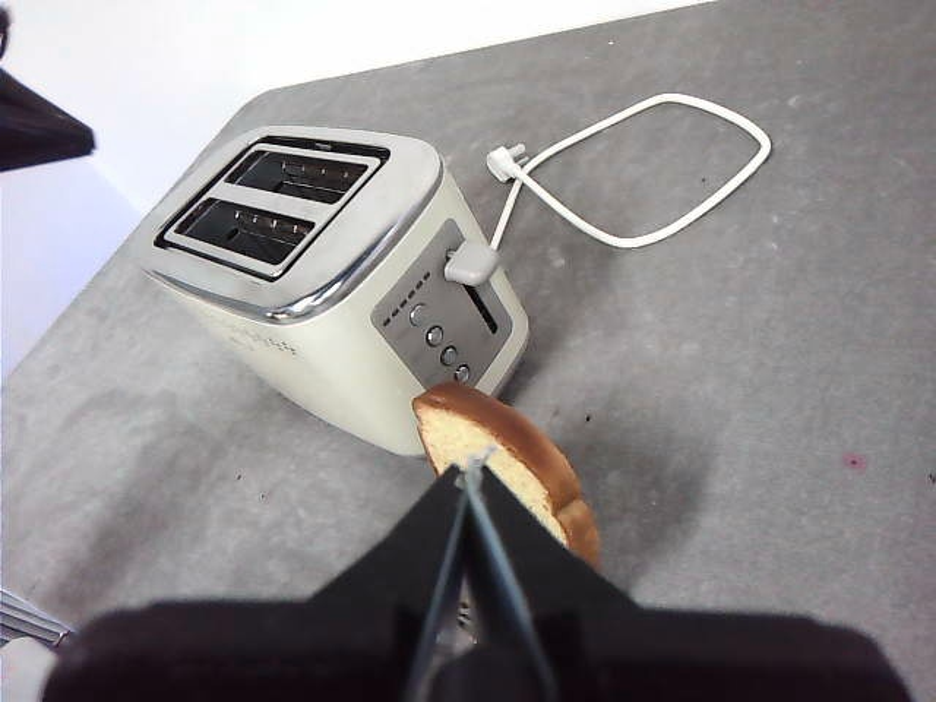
Gripper shoves the toaster sideways, camera view: which way does it go, left or right? Return JSON. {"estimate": "left"}
Assuming grippers parked at each side edge of the image and the closer one picks things up, will the right gripper pick up the toaster? Return JSON. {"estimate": "no"}
